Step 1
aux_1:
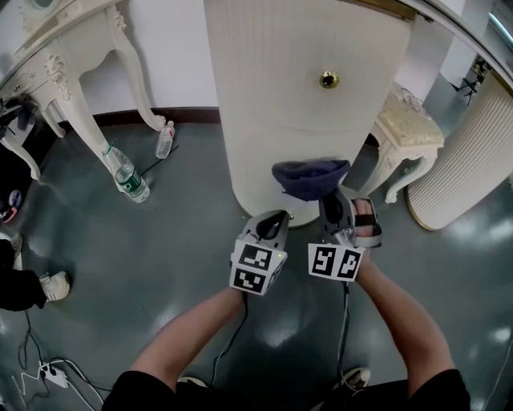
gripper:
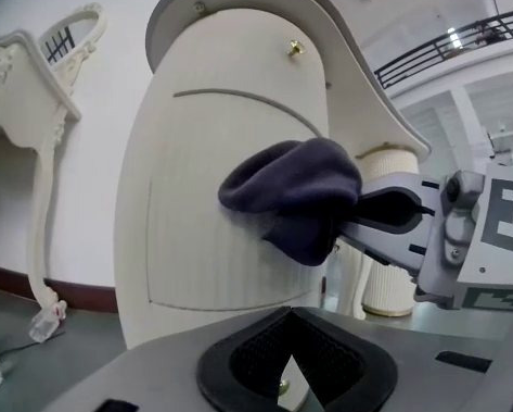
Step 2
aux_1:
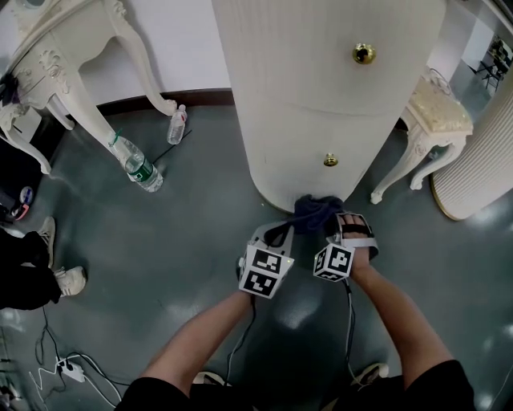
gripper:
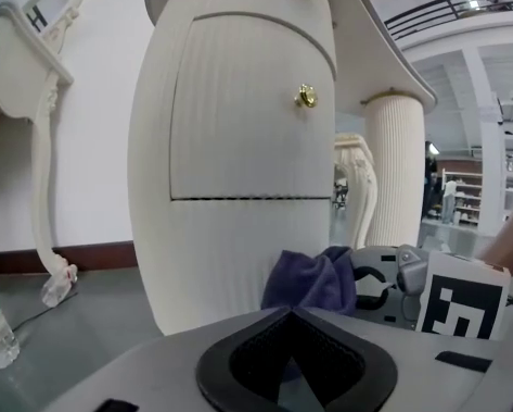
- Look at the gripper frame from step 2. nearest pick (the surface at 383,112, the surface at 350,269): surface at 350,269
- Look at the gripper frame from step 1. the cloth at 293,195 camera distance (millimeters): 127
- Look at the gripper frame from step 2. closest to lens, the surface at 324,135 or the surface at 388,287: surface at 388,287
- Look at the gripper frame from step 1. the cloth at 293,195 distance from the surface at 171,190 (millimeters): 115
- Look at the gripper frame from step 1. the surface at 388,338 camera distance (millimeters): 45
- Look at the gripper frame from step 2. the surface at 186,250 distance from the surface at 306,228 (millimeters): 143
